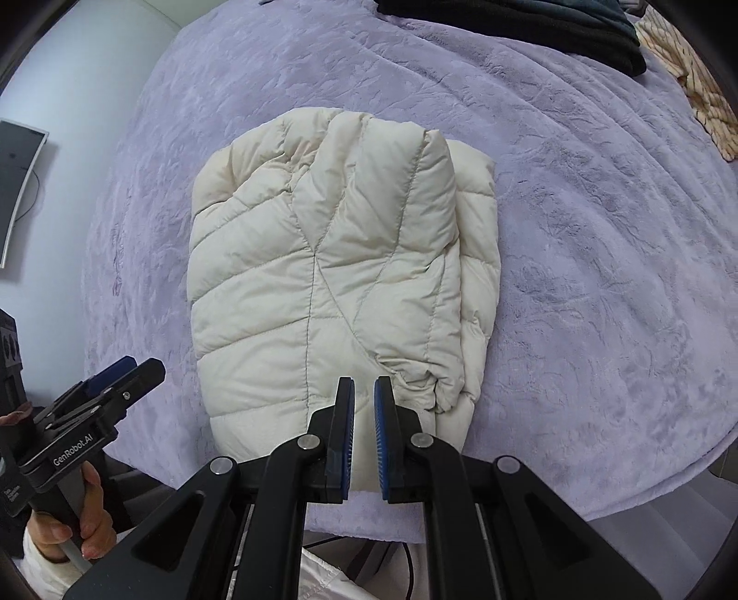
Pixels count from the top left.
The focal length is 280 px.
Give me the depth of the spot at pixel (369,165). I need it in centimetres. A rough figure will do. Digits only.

14

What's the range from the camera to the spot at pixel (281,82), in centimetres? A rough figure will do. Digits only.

29

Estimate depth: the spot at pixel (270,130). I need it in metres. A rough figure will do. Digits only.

0.17

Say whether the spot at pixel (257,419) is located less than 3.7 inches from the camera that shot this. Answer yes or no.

no

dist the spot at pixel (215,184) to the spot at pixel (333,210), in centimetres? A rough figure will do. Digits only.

13

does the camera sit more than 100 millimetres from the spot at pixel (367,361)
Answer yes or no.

yes

